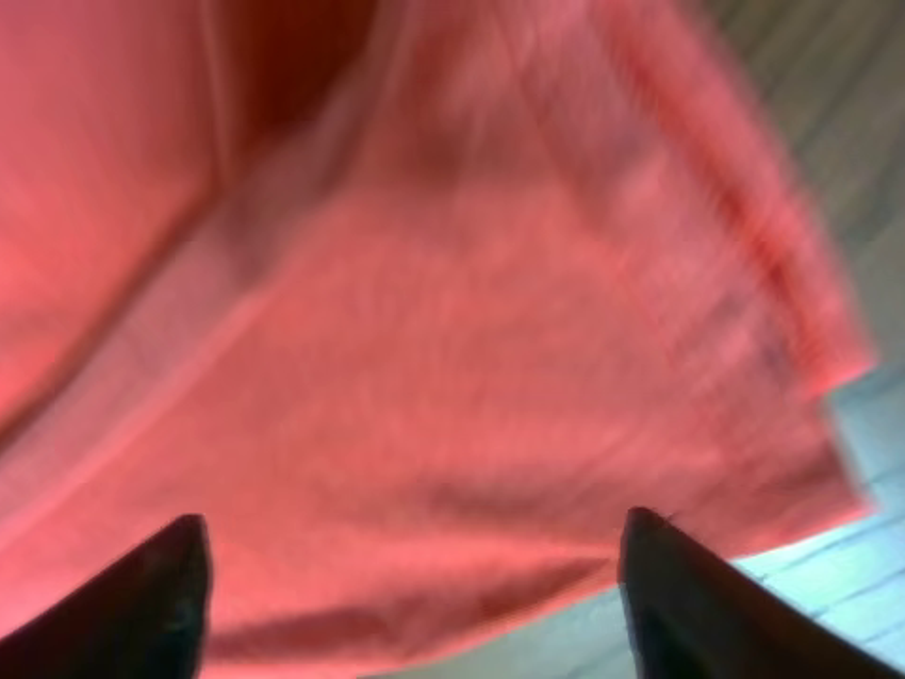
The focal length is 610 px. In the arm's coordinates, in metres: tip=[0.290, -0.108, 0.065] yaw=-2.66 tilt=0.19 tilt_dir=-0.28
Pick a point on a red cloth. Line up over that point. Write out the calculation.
Red cloth: at (347, 274)
Going straight down, the gripper lands at: (452, 384)
Error right in the picture ≈ -0.029 m
Error up in the picture ≈ 0.030 m
Picture right, in the arm's axes = (cos(yaw), sin(yaw)) = (cos(-2.66), sin(-2.66)) = (-0.886, -0.463)
Picture up, in the arm's axes = (-sin(yaw), cos(yaw)) = (0.463, -0.886)
Move = error right * picture right + error up * picture up = -0.029 * (-0.886, -0.463) + 0.030 * (0.463, -0.886) = (0.040, -0.013) m
Goal = tip + move = (0.290, -0.108) + (0.040, -0.013) = (0.330, -0.121) m
Length of the move = sqrt(0.040^2 + (-0.013)^2) = 0.042 m
Already lined up (within 0.02 m)? 0.042 >= 0.02, so no
